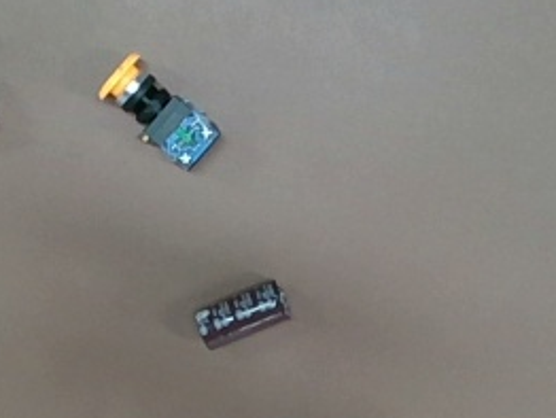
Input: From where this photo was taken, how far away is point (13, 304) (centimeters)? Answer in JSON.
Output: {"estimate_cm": 57.1}
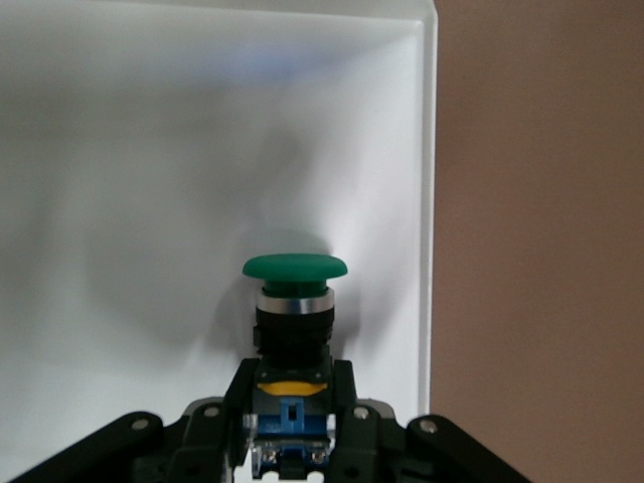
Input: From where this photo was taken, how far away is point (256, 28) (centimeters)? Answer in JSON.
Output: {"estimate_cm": 16.1}
